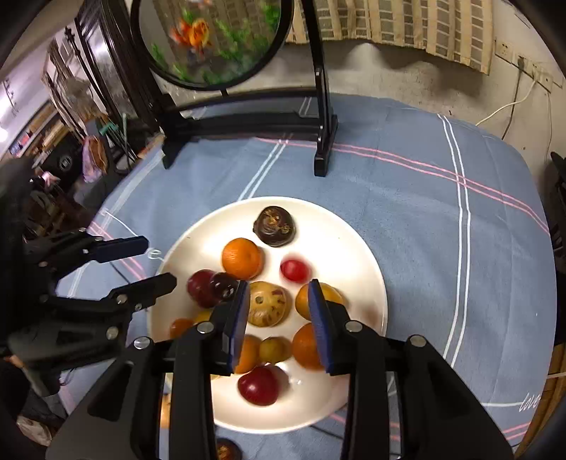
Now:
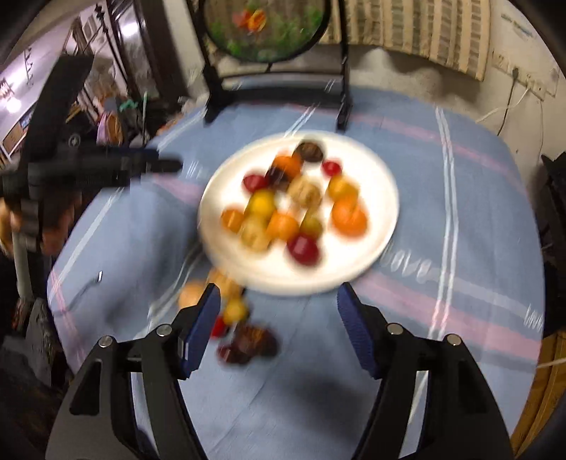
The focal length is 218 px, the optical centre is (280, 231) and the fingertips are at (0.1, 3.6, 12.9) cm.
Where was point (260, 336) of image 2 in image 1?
[225, 452]
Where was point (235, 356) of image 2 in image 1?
out of view
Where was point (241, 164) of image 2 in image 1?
[194, 242]
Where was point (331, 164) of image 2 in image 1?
[291, 264]
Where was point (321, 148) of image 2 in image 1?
[289, 217]
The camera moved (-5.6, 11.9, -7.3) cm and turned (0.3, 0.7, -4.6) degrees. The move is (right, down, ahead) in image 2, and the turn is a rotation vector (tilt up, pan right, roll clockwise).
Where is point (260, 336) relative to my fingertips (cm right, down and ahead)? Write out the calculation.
Same point in image 1: (225, 452)
Lens distortion: too large to triangulate
Estimated depth ≈ 19.0 cm
Right of the camera ≈ -1.9 cm
Down from the camera ≈ 10.0 cm
Offset = (right, down, depth) - fingertips = (-1.9, 10.0, 19.0) - (0.1, 3.6, 12.9) = (-2.0, 6.4, 6.1) cm
Is that point where the fingertips would close? no
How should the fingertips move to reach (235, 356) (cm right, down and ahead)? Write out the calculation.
Same point in image 1: out of view, so can't triangulate
Estimated depth ≈ 18.2 cm
Right of the camera ≈ -4.3 cm
Down from the camera ≈ 12.1 cm
Offset = (right, down, depth) - fingertips = (-4.3, 12.1, 18.2) - (0.1, 3.6, 12.9) = (-4.4, 8.5, 5.3) cm
Is that point where the fingertips would close? no
